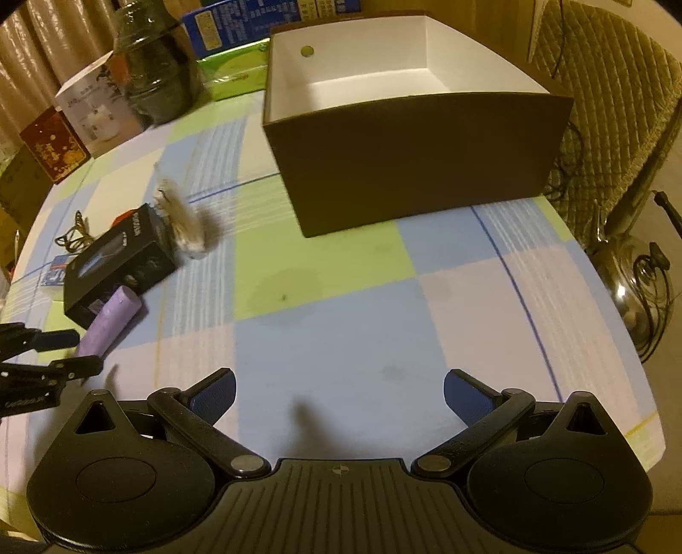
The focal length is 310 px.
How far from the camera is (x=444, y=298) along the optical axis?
23.1 centimetres

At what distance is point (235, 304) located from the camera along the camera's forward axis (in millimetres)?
256

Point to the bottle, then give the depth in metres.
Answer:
(111,323), 0.240 metres

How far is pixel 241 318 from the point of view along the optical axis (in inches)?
9.74

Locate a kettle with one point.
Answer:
[630,272]

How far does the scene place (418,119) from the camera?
0.617 ft

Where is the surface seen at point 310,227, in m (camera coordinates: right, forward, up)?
(-0.025, 0.269, 0.057)

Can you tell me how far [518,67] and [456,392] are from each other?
0.314 meters

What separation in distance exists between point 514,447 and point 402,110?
19.8 centimetres

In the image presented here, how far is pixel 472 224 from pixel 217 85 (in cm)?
48.8

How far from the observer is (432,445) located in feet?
0.589

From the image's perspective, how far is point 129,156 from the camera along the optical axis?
1.448 feet

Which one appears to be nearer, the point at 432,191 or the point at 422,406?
the point at 422,406

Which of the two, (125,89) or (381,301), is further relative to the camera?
(125,89)

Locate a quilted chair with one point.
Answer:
[609,106]

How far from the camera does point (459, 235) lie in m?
0.258

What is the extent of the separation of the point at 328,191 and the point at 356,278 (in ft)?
0.233

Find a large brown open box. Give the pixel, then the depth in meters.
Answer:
[408, 157], 0.216 meters

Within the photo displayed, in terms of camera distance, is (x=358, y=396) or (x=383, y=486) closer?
(x=383, y=486)

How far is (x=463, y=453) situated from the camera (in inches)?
2.35

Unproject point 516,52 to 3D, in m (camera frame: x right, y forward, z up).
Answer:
(0.501, 0.600, 0.688)
